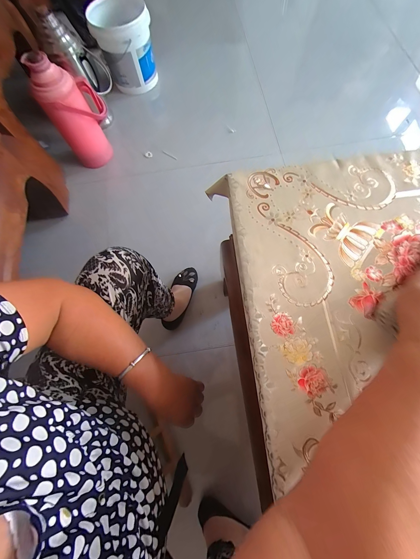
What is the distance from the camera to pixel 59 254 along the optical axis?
1047 mm

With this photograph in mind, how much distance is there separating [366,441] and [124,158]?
1.204m

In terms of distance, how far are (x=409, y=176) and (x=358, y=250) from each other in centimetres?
15.7

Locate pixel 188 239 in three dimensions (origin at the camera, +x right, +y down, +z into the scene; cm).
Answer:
(-10.6, -19.8, 112.8)

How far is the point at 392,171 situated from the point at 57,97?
3.273 ft

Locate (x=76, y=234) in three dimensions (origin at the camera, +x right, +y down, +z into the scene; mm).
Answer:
(-595, -199, 1018)

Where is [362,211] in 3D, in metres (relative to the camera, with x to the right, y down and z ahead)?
(0.228, -0.100, 0.337)

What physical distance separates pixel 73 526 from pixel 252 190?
17.18 inches

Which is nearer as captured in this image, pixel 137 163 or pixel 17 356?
pixel 17 356

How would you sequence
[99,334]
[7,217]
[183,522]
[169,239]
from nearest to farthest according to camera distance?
[99,334]
[183,522]
[7,217]
[169,239]

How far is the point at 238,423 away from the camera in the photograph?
1.180 metres

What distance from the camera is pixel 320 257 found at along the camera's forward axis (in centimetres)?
31.9

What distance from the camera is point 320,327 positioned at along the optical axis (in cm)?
29.0

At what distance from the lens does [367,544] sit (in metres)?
0.149

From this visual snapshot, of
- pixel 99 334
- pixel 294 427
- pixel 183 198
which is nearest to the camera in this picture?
pixel 294 427

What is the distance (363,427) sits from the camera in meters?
0.194

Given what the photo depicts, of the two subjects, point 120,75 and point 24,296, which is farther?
point 120,75

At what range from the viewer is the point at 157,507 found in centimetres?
31.7

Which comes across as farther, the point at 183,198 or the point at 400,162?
the point at 183,198

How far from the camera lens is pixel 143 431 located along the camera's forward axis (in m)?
0.396

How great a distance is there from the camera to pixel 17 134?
28.23 inches

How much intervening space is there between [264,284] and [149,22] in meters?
1.395

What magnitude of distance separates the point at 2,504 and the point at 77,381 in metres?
0.216
